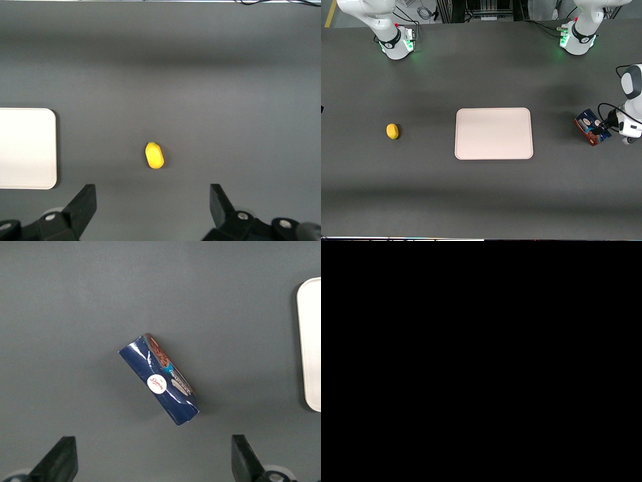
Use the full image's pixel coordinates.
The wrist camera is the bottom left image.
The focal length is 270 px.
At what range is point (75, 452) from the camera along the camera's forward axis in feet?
0.52

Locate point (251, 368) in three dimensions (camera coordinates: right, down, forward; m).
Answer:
(0.169, 0.013, 0.489)

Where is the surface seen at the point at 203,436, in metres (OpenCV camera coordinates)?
(0.084, 0.146, 0.523)

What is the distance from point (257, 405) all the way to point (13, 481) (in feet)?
1.54

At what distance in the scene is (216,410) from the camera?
1.671 feet

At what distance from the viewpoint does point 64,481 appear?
13.8 cm

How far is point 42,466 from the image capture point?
0.12 meters

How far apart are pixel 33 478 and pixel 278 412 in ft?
1.59

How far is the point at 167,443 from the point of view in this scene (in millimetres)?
529

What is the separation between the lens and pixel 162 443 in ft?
1.74

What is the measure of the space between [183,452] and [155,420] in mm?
88

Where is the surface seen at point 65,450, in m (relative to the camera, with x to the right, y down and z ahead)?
(-0.048, 0.045, 0.139)

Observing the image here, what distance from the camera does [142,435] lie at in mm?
527

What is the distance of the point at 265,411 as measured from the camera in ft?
1.67

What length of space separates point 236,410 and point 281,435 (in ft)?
0.34

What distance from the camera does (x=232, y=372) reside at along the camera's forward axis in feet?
1.61

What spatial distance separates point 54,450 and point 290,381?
0.47m
